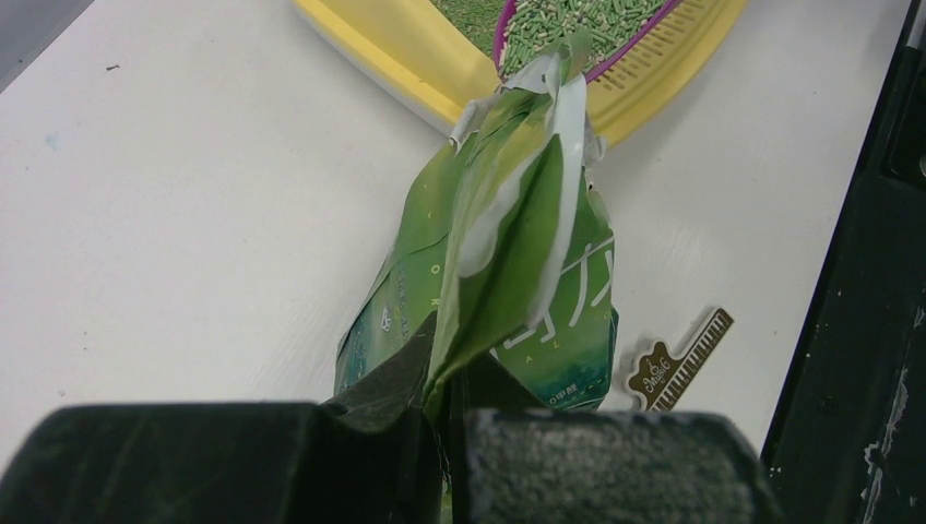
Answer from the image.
Query: Where does the litter box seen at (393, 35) sit, left or right, with respect to the gripper?
Result: left
Query: How far ahead of your fingertips is the litter box, counting only the way the gripper faces?
Result: 232mm
